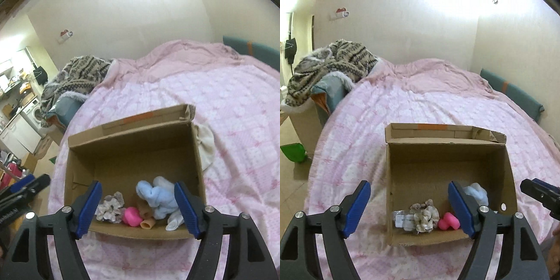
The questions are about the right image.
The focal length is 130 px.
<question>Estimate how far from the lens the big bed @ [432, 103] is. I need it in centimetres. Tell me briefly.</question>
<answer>It's 74.4 centimetres away.</answer>
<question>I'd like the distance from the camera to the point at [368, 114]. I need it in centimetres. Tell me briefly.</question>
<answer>Maybe 51.4 centimetres.</answer>
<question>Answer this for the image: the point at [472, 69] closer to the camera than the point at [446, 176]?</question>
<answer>no</answer>
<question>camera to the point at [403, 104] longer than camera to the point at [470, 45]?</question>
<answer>no</answer>
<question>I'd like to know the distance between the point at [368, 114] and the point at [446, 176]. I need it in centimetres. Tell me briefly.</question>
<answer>It's about 39.2 centimetres.</answer>
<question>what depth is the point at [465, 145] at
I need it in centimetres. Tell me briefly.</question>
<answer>Approximately 27.0 centimetres.</answer>
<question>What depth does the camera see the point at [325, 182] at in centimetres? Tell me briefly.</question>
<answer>It's roughly 27.1 centimetres from the lens.</answer>
